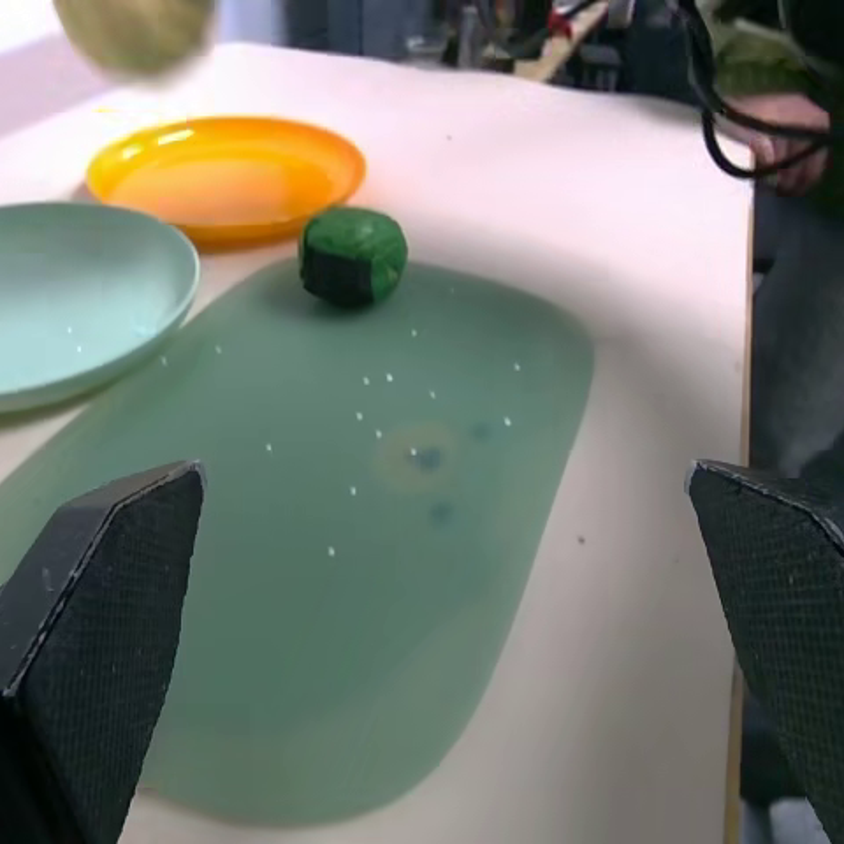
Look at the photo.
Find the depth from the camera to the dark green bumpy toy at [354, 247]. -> Around 35.2 cm.
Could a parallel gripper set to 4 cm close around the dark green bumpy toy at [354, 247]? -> No.
